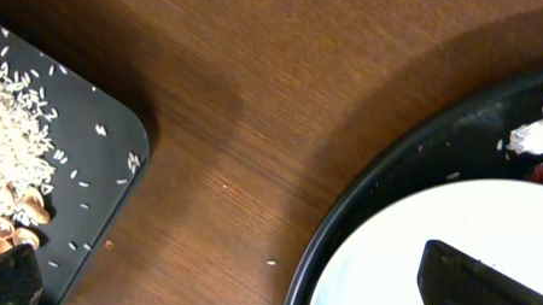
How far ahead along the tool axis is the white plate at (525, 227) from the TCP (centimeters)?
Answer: 9.9 centimeters or so.
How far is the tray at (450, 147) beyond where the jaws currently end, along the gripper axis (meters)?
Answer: The tray at (450, 147) is 0.118 meters ahead.
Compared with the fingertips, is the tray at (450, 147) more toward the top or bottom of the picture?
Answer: The tray at (450, 147) is nearer the top of the picture than the fingertips.
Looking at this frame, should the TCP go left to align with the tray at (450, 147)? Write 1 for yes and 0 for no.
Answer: 0
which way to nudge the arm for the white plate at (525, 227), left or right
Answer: It's right for the white plate at (525, 227).
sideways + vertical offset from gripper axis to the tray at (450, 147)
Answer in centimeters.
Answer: Move 12.2 centimeters right and 3.4 centimeters down.
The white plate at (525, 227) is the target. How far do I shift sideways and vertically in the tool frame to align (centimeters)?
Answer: Shift 16.5 centimeters right and 7.5 centimeters down.
